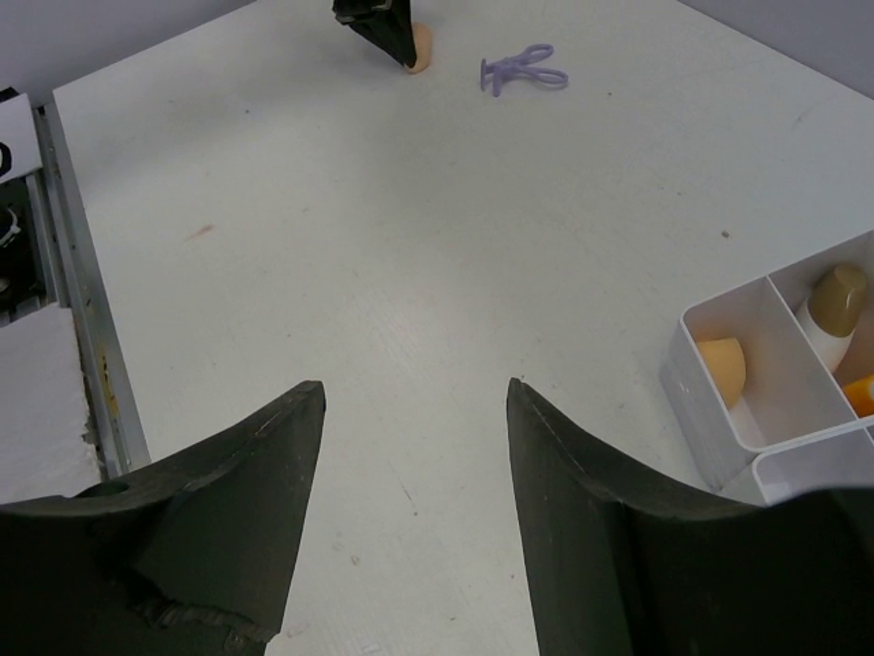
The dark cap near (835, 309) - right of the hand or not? yes
